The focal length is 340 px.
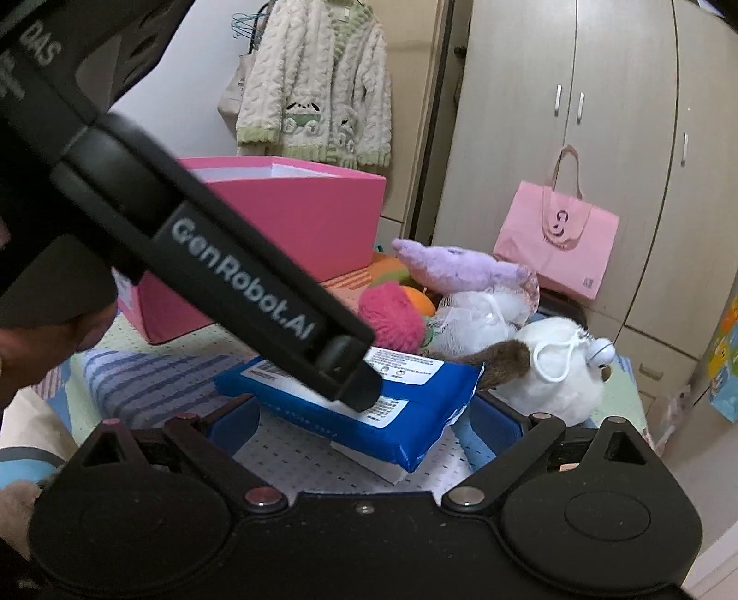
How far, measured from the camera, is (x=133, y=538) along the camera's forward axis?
1.55 inches

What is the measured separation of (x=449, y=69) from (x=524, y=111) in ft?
1.45

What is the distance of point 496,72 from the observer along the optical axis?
0.80m

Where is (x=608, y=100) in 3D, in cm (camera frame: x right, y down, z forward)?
(69.9, -62.8, 63.9)

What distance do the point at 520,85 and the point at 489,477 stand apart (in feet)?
3.67

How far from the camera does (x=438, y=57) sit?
0.98 metres

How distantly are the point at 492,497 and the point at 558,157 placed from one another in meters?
1.05

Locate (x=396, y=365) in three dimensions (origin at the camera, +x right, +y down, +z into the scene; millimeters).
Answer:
(20, 25, 196)

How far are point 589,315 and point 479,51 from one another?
2.932ft

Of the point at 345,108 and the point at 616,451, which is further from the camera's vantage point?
the point at 345,108

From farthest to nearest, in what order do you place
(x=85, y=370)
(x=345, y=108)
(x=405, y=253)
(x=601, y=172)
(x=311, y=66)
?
(x=345, y=108) > (x=311, y=66) > (x=601, y=172) > (x=405, y=253) > (x=85, y=370)

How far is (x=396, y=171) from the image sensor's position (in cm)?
121.2

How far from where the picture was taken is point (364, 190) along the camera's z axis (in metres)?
0.36

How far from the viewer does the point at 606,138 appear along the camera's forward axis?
0.69m

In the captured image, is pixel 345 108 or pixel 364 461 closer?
pixel 364 461

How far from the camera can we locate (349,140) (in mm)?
1050

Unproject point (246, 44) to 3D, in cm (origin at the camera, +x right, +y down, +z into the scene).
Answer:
(-52.2, -126.1, 112.6)

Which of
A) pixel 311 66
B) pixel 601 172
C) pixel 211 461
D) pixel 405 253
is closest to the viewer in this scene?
pixel 211 461

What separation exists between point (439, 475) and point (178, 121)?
1.57 m

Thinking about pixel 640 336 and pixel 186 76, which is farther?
pixel 186 76

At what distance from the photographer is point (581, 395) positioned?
0.18 m

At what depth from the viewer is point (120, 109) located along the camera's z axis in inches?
36.33

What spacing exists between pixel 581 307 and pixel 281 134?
39.62 inches
